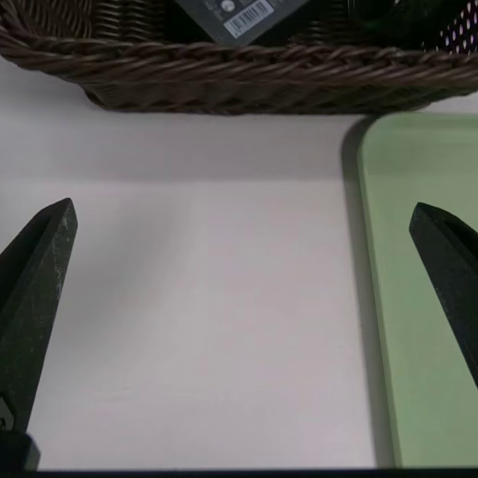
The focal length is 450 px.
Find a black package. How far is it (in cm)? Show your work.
Location: (234, 9)
Opposite edges: (169, 9), (310, 9)
Size in the image = 310 − 169 = 141 px
True size ≈ 8.9 cm
Depth = focal length × true size / size in the image = 450 × 8.9 / 141 = 28.4 cm
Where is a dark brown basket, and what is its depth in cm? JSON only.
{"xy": [72, 24], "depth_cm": 27.5}
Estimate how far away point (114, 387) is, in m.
0.247
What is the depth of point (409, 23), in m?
0.282
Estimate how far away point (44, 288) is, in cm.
9.9
